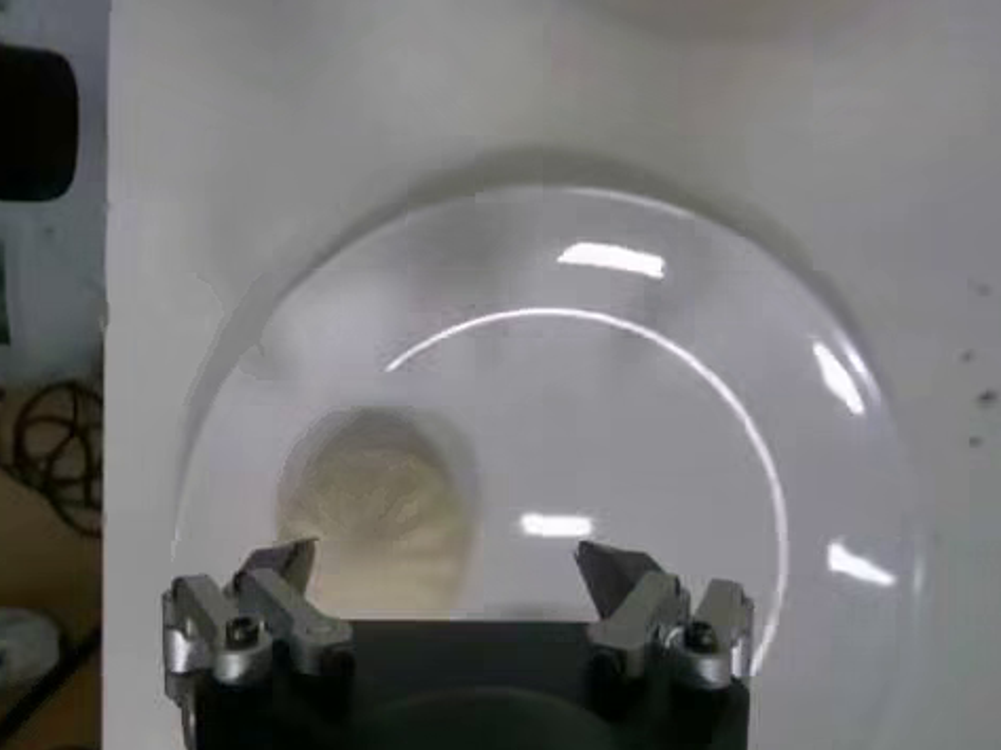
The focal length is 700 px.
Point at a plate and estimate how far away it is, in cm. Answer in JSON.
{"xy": [626, 372], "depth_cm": 30.9}
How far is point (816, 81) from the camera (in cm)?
31.1
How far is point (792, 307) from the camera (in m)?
0.30
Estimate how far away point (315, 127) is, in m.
0.31
